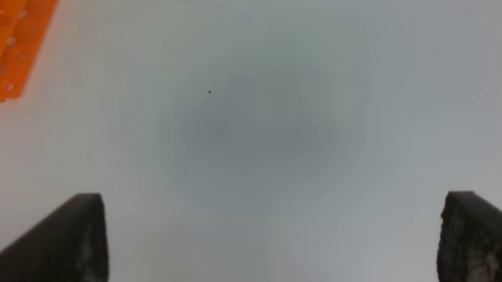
<question>my fingertips and the rack @ (6, 11): how far apart?</question>
<answer>From the end effector fingertips to the rack @ (6, 11) it is 41cm.</answer>
